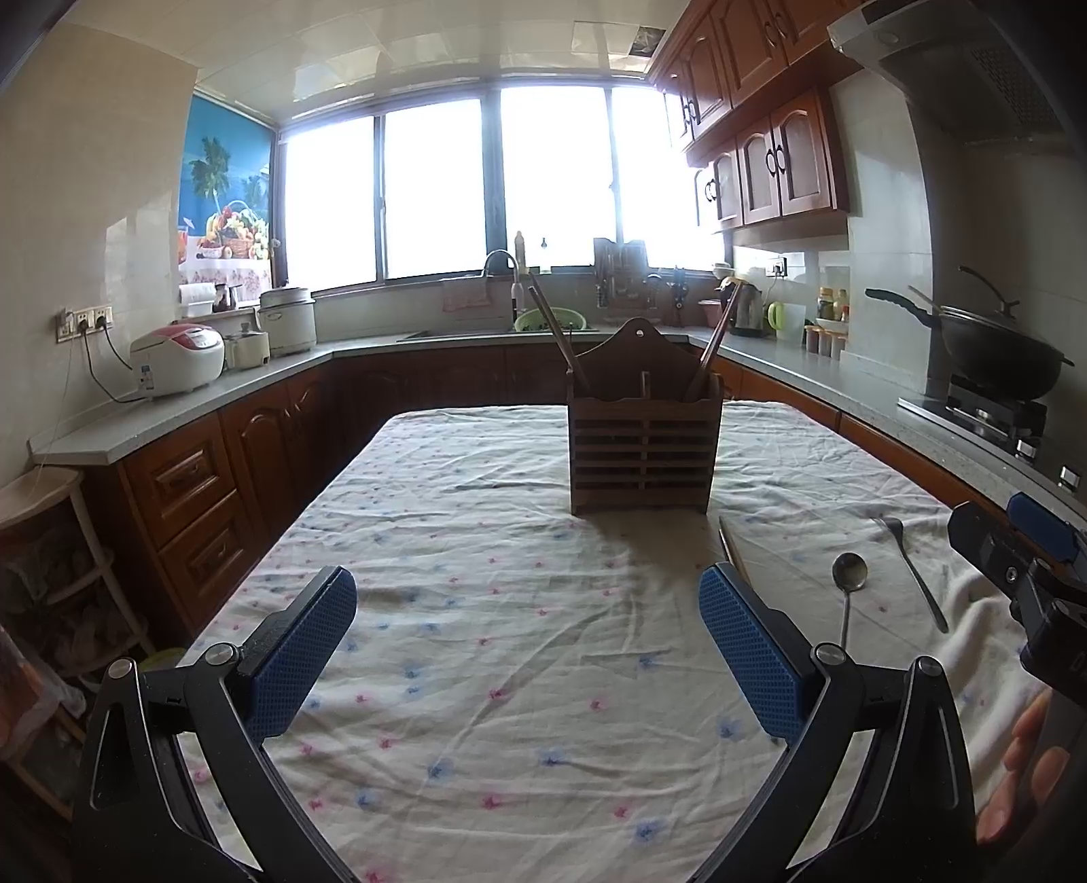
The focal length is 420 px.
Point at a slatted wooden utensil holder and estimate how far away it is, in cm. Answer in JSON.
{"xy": [643, 449], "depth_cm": 38.0}
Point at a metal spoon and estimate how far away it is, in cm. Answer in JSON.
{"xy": [850, 571], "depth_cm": 25.5}
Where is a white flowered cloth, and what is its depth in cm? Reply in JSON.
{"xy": [526, 703], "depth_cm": 20.5}
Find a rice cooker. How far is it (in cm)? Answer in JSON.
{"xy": [284, 311], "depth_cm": 152.6}
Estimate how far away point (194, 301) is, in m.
1.285
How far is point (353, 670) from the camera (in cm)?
22.3
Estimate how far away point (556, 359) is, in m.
1.549
